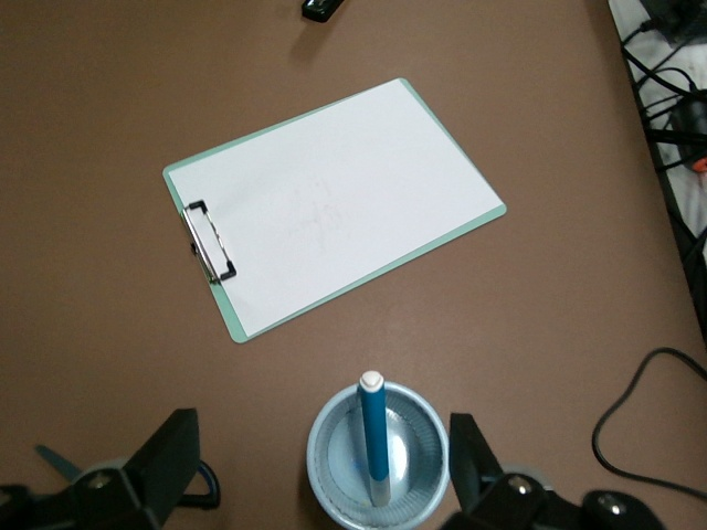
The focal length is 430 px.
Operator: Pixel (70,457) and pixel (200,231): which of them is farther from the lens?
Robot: pixel (200,231)
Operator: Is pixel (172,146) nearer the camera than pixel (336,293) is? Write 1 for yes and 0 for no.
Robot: 0
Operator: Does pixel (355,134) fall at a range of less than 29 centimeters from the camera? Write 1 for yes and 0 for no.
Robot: 0
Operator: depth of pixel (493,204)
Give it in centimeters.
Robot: 45.6
